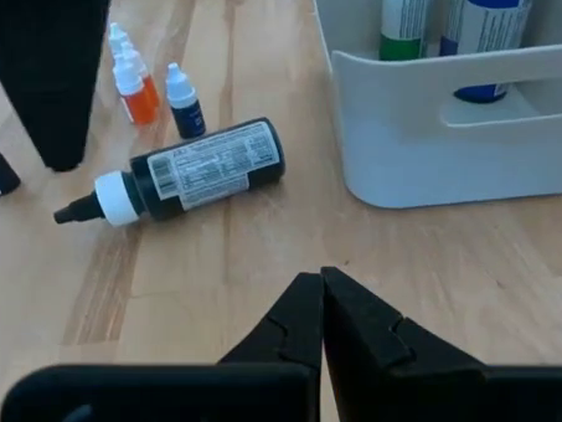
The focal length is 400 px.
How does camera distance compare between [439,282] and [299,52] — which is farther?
[299,52]

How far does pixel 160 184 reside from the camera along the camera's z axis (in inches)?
7.79

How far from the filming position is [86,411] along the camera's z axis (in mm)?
36

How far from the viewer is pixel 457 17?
0.867 ft

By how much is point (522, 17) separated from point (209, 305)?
22.7cm

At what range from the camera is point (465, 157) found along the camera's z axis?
0.580ft

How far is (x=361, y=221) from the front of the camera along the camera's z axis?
0.203m

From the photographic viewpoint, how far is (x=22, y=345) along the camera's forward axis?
6.84 inches

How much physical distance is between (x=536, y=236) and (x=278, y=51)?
25.8 cm

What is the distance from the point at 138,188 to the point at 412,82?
0.134m

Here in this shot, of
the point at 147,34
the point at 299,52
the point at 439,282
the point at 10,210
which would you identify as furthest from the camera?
the point at 147,34

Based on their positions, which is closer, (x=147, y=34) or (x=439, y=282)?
(x=439, y=282)

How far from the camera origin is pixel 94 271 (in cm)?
19.9

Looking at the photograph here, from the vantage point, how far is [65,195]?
245 millimetres

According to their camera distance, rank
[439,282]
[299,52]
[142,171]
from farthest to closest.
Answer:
[299,52] → [142,171] → [439,282]

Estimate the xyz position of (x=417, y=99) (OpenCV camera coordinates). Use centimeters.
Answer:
(5.2, -4.2, 15.3)

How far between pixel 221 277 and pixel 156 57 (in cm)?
27.1

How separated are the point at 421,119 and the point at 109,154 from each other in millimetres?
205

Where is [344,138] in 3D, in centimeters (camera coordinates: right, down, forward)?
(2.9, -3.4, 18.8)

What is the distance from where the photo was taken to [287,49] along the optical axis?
1.170ft

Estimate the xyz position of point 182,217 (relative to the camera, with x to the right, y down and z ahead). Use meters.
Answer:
(-0.053, 0.004, 0.219)

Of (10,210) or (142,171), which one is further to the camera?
(10,210)

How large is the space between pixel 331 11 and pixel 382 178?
17.3cm
